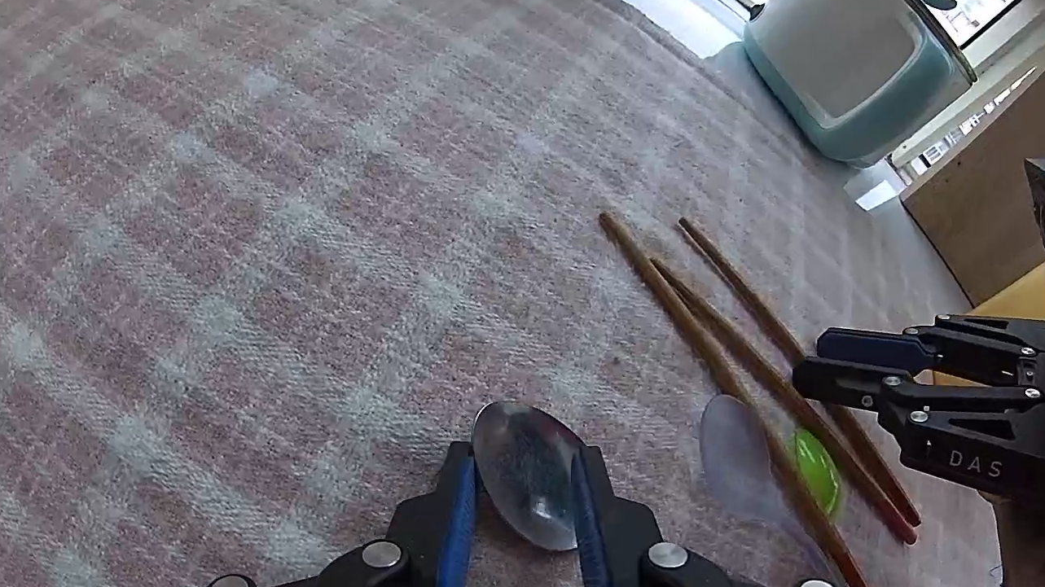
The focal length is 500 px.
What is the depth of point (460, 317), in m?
0.14
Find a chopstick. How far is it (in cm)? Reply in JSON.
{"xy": [801, 500], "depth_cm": 17.0}
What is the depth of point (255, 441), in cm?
10.7
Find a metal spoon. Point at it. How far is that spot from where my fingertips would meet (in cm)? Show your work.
Where the fingertips would meet: at (519, 463), depth ~ 13.1 cm
Metal spoon: at (525, 452), depth ~ 12.4 cm
Forward = object depth - fingertip depth = 12.4 - 13.1 = -0.7 cm
Right of the fingertips ~ 0.2 cm
Down from the fingertips ~ -0.5 cm
Distance = sqrt(forward**2 + right**2 + down**2) = sqrt((-0.7)**2 + 0.2**2 + (-0.5)**2) = 0.9 cm
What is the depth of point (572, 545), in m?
0.12
